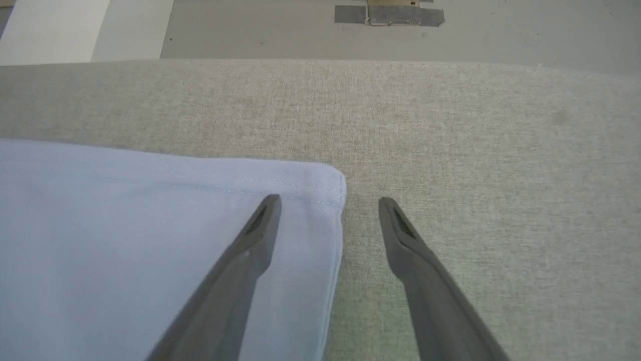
Okay, point (305,323) versus point (395,179): which one's closer to the camera? Answer: point (305,323)
Okay, point (353,169) versus point (158,234): which one's closer to the camera? Answer: point (158,234)
Length of the straight line joining point (395,179) and point (499,290) (inches)? Digits only. Answer: 3.0
Checking: how far is point (499,290) from my camera right now (inches)? Digits only. Answer: 4.8
Quick sanity check: point (543,276) more than 3 inches out from the camera? (yes/no) Answer: Yes
does the camera sit more than 2.5 inches from point (542,243)
(yes/no) Answer: Yes
If you measured straight from point (543,276) to point (353,169) with a ruler, what would you get (inches)? Digits only. Answer: 4.5
